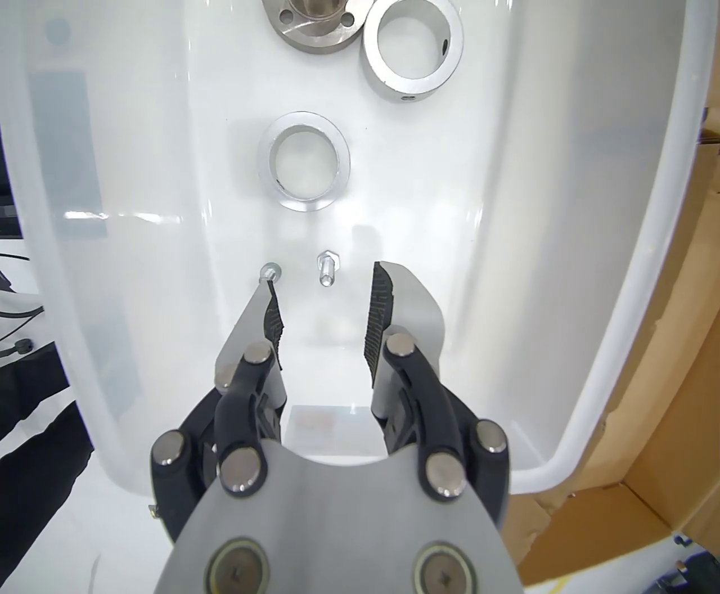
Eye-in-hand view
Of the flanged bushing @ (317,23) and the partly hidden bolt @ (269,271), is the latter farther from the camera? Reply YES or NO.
YES
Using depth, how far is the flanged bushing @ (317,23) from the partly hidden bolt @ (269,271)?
approx. 13.4 cm
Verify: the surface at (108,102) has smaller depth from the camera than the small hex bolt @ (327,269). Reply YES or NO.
YES
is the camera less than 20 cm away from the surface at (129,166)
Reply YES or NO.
YES
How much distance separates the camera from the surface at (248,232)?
approx. 17.0 cm
